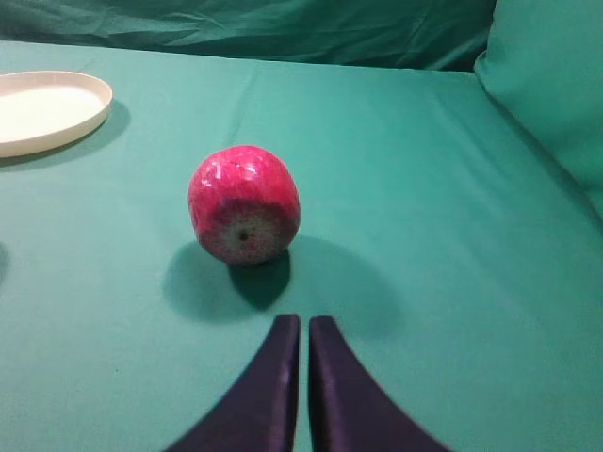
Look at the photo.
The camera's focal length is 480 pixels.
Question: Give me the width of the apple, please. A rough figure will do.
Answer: About 7 centimeters, judging by the image.

